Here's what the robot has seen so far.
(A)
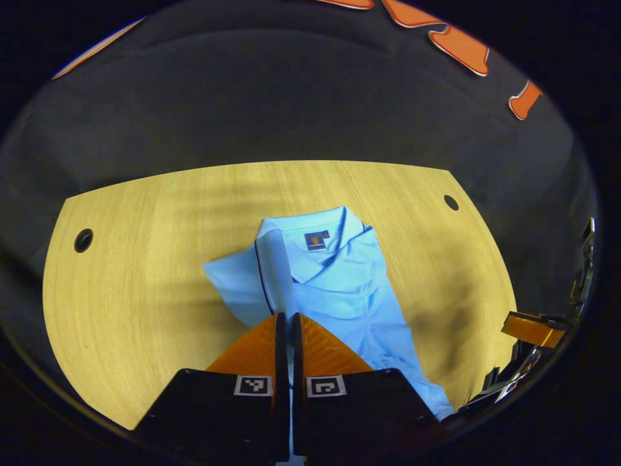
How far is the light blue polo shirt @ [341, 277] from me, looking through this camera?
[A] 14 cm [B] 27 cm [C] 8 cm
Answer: B
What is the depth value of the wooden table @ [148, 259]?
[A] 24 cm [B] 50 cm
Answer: A
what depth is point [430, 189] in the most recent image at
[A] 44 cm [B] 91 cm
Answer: A
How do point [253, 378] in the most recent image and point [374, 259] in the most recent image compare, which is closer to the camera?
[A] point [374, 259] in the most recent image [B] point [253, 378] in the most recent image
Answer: B
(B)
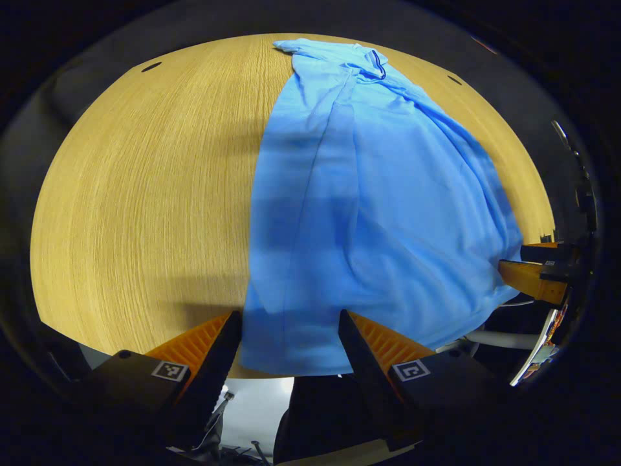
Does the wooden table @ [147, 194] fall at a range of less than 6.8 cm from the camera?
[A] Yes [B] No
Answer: B
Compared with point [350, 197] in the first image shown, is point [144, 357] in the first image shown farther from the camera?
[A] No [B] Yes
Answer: A
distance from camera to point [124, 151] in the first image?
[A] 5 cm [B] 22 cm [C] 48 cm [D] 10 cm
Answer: B
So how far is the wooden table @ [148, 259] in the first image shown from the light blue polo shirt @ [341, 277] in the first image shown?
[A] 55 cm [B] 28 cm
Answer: B
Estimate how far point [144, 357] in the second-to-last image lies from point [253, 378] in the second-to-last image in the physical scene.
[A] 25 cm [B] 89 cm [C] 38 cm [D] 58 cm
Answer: A
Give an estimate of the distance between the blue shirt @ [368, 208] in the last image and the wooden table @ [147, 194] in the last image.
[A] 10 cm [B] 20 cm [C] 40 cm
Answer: B
